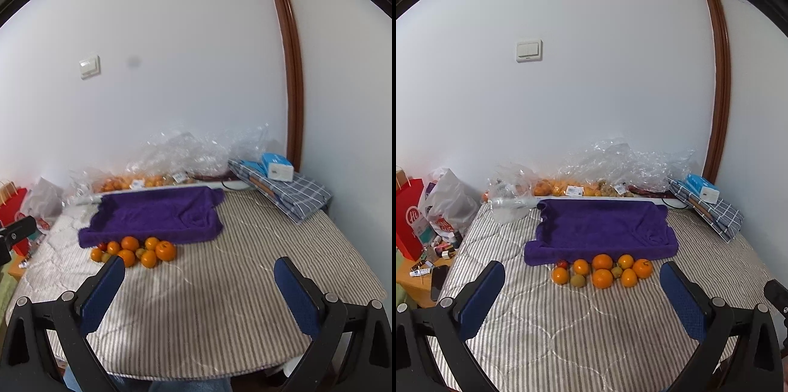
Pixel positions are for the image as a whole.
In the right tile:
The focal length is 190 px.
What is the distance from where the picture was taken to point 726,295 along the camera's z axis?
297mm

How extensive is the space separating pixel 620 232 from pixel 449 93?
77.2 centimetres

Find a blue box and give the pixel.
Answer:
(706, 199)

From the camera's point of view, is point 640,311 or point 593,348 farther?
point 640,311

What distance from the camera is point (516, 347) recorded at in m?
0.204

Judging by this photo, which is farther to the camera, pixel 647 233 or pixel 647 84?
pixel 647 84

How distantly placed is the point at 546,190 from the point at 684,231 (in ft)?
1.554

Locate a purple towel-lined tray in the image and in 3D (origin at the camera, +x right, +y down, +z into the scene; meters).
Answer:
(601, 231), at (0.025, 0.092, 0.483)

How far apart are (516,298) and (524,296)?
1.8 cm

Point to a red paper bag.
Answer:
(405,217)

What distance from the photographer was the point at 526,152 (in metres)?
0.639

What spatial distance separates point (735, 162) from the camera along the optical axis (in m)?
0.614

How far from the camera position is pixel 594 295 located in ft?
1.042

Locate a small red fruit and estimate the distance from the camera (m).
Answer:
(562, 264), 0.361 m

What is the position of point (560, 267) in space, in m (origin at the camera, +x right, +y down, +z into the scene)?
(-0.062, 0.142, 0.348)

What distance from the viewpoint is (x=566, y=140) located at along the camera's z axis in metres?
0.645

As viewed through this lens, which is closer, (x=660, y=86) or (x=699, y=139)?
(x=660, y=86)

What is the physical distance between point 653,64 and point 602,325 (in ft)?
2.649

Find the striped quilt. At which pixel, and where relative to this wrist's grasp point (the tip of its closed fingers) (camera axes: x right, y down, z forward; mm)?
[571, 325], offset (-26, 175, 128)

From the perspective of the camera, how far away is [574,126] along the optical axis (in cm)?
62.6

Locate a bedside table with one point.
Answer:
(417, 283)

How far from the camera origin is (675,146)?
71.9cm

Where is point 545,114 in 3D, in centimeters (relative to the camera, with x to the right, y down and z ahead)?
(-15.7, -28.6, 58.8)
